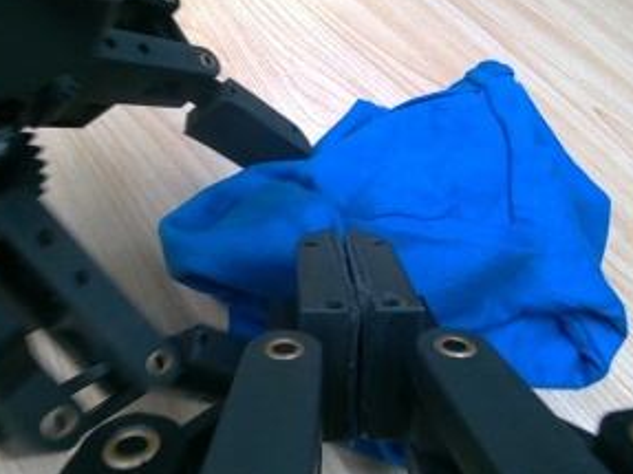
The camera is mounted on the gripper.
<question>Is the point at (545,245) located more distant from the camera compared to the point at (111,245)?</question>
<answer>no</answer>
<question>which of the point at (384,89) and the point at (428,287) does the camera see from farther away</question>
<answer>the point at (384,89)</answer>
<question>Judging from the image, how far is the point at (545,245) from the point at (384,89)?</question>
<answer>approximately 13 centimeters</answer>
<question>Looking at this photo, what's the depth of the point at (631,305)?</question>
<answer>approximately 20 centimeters</answer>
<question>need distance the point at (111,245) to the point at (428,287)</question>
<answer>approximately 12 centimeters</answer>
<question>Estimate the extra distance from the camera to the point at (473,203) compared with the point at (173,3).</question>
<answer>approximately 2 centimeters</answer>
